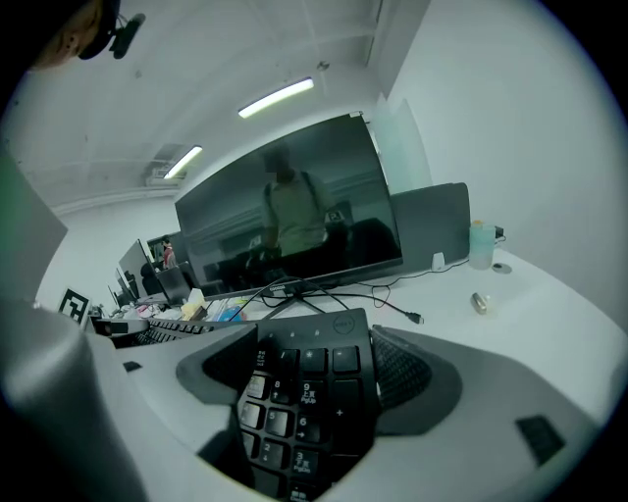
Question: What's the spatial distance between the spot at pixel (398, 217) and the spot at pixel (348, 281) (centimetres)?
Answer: The distance is about 25.3 cm.

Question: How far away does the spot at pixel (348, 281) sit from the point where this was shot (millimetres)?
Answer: That's 477 mm.

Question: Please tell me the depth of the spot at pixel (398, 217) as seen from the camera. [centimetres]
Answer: Maybe 38.1 cm.

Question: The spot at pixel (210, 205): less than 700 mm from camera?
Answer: yes

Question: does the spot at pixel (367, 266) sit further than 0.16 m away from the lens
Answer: yes

